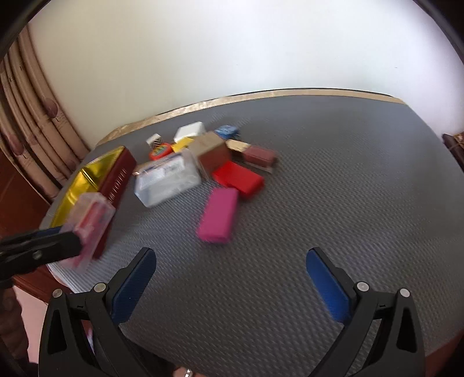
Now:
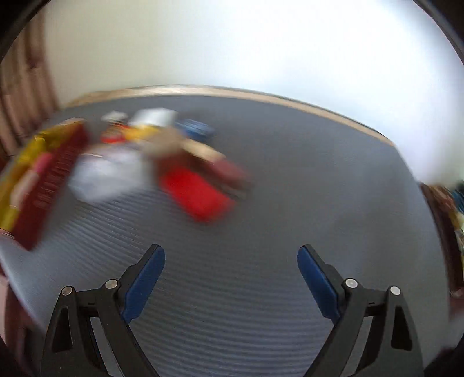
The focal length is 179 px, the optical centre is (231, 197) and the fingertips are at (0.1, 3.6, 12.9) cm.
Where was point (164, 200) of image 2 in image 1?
[212, 189]
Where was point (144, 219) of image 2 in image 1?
[195, 210]
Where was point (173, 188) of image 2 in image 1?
[222, 177]
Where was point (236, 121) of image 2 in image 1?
[258, 118]
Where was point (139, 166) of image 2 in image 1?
[188, 168]
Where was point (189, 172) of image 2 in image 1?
[232, 163]
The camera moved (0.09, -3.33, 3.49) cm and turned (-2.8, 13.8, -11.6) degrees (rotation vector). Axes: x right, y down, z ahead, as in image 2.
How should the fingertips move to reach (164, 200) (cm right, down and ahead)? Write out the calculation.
Same point in image 1: (212, 189)
Lens distortion: small
With the camera's turn undone = (212, 189) rotated by (2.8, -13.8, 11.6) degrees = (170, 171)
Parallax in y = 171 - 200 = -29 px
Pixels from centre = 171 - 197 = -26 px
Depth = (focal length × move down - pixels from centre × move ahead) / parallax = (179 × (-3.33) - (-26) × 3.49) / (-29) = (-596.07 - (-90.74)) / (-29) = -505.33 / (-29) = 17.4 cm
Right of the camera ≈ -6.9 cm
Down from the camera ≈ 0.3 cm
From the fingertips = (right, down, depth) - fingertips = (-6.9, 0.3, 17.4) - (0.1, 3.6, 12.9) = (-7.0, -3.3, 4.5) cm
Is that point where the fingertips would close? no
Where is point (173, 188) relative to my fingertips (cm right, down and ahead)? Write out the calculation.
Same point in image 1: (222, 177)
Lens distortion: small
With the camera's turn undone = (222, 177) rotated by (2.8, -13.8, 11.6) degrees = (183, 161)
Parallax in y = 161 - 188 = -27 px
Pixels from centre = 161 - 197 = -36 px
Depth = (focal length × move down - pixels from centre × move ahead) / parallax = (179 × (-3.33) - (-36) × 3.49) / (-27) = (-596.07 - (-125.64)) / (-27) = -470.43 / (-27) = 17.4 cm
Right of the camera ≈ -5.9 cm
Down from the camera ≈ -1.0 cm
From the fingertips = (right, down, depth) - fingertips = (-5.9, -1.0, 17.4) - (0.1, 3.6, 12.9) = (-6.0, -4.6, 4.5) cm
Is that point where the fingertips would close? no
